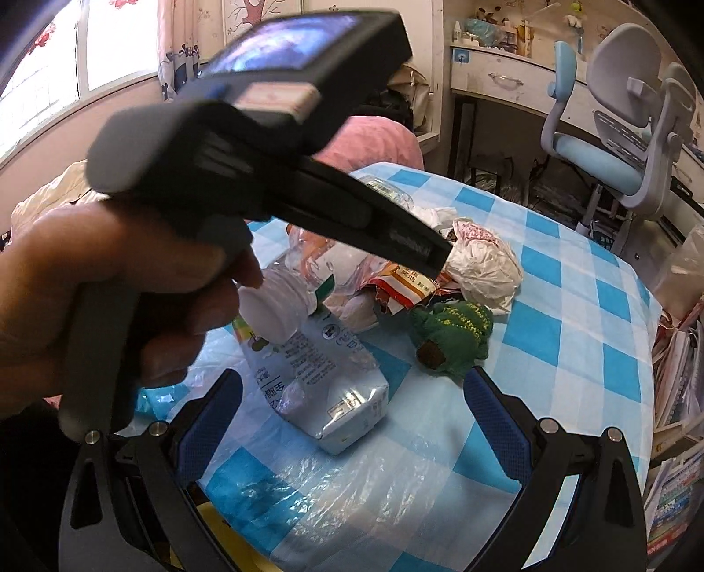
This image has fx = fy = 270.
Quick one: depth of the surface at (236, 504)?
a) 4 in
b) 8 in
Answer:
a
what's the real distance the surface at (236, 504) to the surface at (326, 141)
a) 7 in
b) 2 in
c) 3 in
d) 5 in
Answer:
a
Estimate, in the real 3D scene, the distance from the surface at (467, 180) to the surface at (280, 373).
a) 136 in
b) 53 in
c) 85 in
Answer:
b
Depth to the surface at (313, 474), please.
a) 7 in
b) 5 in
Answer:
b
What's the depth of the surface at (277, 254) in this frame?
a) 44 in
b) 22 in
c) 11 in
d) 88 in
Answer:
c
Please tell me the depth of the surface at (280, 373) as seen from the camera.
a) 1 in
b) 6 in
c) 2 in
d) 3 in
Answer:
b
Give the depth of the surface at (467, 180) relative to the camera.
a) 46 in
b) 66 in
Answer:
a
